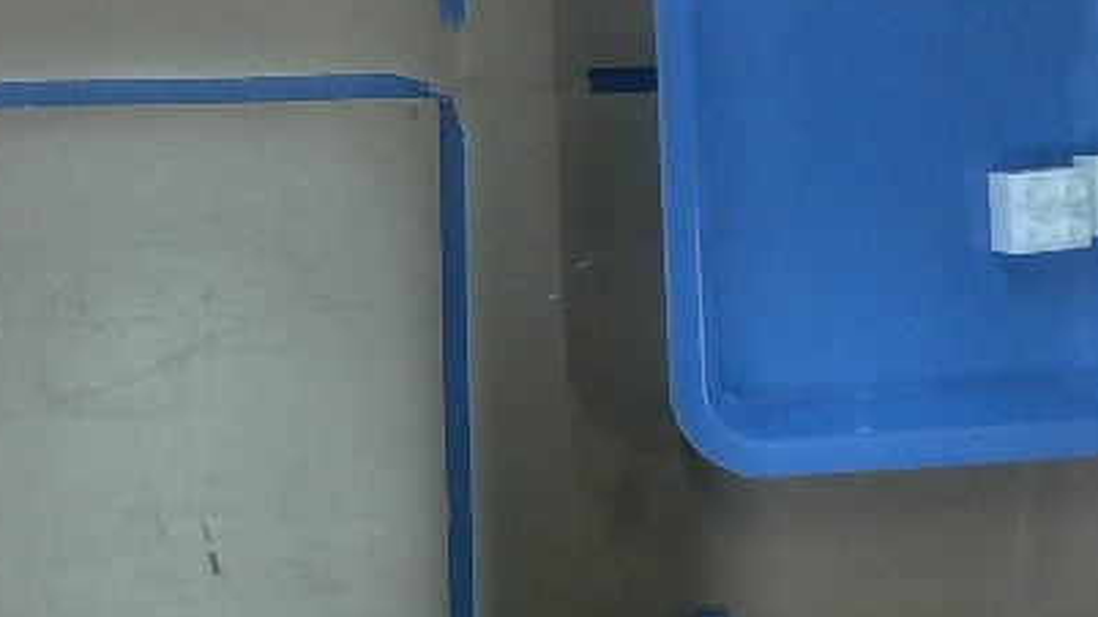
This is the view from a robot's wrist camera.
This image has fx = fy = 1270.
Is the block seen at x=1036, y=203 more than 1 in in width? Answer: Yes.
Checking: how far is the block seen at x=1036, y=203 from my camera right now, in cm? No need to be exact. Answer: That's 50 cm.
